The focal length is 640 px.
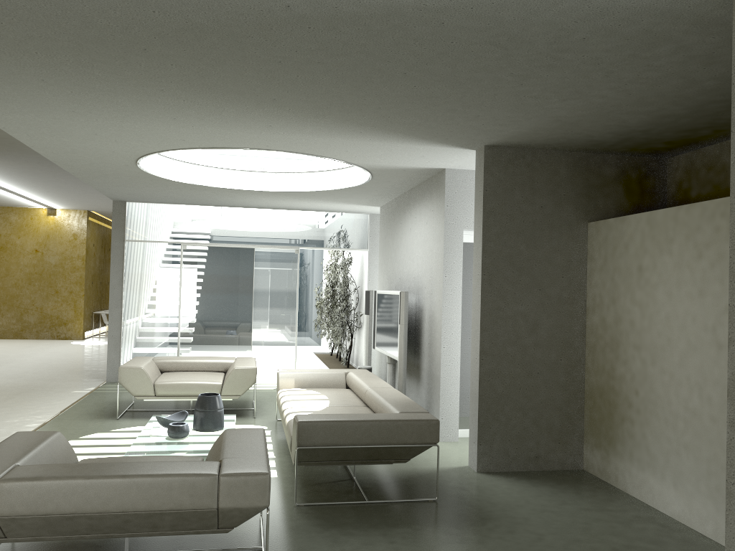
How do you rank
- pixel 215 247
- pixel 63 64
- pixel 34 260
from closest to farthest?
1. pixel 63 64
2. pixel 215 247
3. pixel 34 260

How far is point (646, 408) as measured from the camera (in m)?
4.58

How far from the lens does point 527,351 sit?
5.32 m

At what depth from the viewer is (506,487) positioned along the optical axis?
484cm

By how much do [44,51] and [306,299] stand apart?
12.9m

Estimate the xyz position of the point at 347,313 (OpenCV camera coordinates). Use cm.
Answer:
(-34, 62, 1048)

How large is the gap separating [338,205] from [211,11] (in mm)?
6534

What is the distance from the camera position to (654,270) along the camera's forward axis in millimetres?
4532

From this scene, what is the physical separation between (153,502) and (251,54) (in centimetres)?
230

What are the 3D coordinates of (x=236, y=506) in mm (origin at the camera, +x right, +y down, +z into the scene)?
(-629, 1109, 3059)

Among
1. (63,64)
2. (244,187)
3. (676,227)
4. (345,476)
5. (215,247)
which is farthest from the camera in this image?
(215,247)

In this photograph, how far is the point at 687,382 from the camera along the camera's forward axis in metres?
4.16

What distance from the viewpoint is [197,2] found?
2754 mm

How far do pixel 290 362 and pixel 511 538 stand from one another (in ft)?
21.0

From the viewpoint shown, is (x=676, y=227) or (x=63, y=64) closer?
(x=63, y=64)

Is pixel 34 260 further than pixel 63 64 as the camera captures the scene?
Yes

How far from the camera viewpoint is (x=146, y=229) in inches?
377

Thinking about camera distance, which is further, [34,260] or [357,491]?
[34,260]

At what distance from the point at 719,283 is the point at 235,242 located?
727cm

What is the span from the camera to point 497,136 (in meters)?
4.98

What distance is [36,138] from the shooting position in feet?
17.9

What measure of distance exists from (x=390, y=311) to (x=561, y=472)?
112 inches

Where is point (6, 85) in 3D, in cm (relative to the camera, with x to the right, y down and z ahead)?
(-227, -120, 401)
